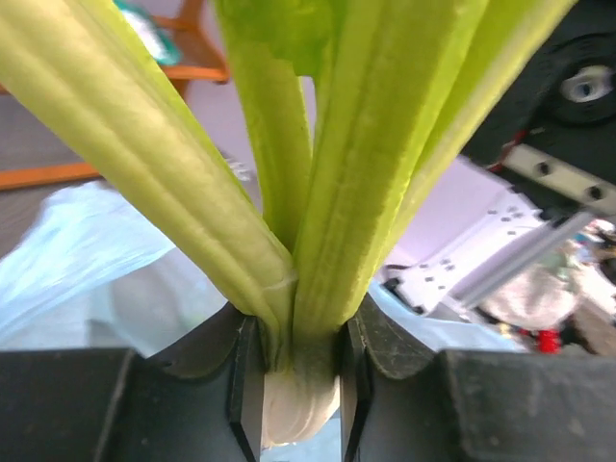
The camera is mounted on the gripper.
Tell me the distance between the camera and the stalks seen at (351, 192). Roughly is fine. Tell me briefly.
Its depth is about 0.08 m.
Can you tell how far the spot at pixel (308, 224) is from the camera? Roughly is fine. Tell me briefly.
0.09 m from the camera.
For this image, determine the depth of the spot at pixel (384, 365). Roughly is fine. Tell me briefly.
I'd say 0.07 m.
